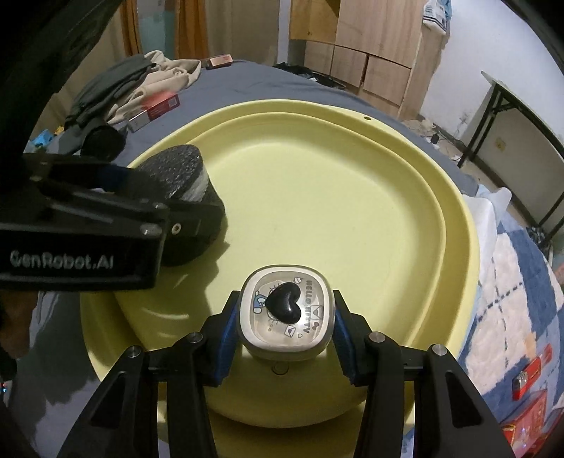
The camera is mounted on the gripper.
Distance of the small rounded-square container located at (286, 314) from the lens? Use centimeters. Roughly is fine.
9 centimeters.
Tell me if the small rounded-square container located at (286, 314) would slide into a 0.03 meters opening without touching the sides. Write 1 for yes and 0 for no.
0
